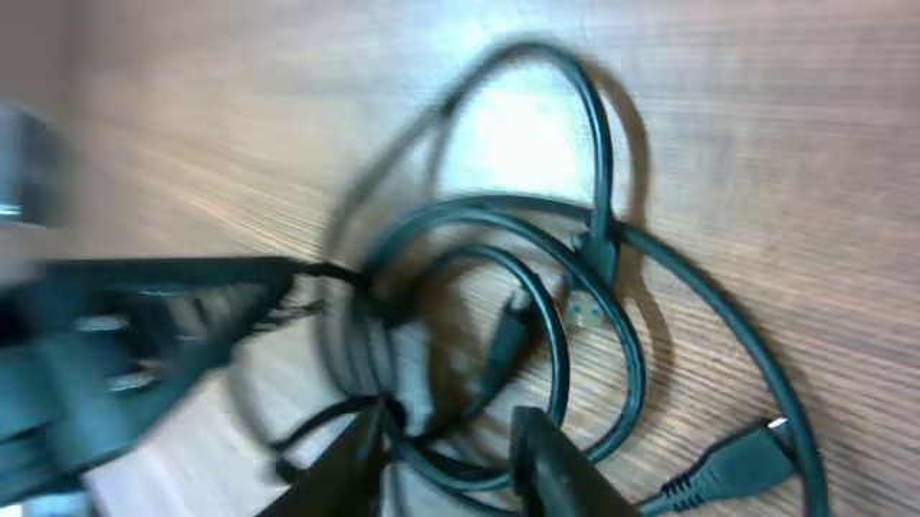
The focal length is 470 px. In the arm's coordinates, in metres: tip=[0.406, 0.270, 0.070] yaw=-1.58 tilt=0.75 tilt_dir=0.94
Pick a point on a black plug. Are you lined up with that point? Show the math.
Black plug: at (745, 464)
Spot straight below the gripper: (603, 355)
Offset right in the image ≈ 0.043 m
Offset up in the image ≈ -0.024 m
Image right, in the arm's axes = (cos(yaw), sin(yaw)) = (cos(-1.58), sin(-1.58)) = (-0.009, -1.000)
Image up, in the arm's axes = (-sin(yaw), cos(yaw)) = (1.000, -0.009)
Move = offset right × image right + offset up × image up = 0.043 × (-0.009, -1.000) + (-0.024) × (1.000, -0.009) = (-0.024, -0.043) m
New position = tip + move = (0.406, 0.270) + (-0.024, -0.043) = (0.382, 0.227) m
Length of the move = √((-0.024)² + (-0.043)²) = 0.049 m
Lined up (within 0.02 m)? 0.049 ≥ 0.02, so no
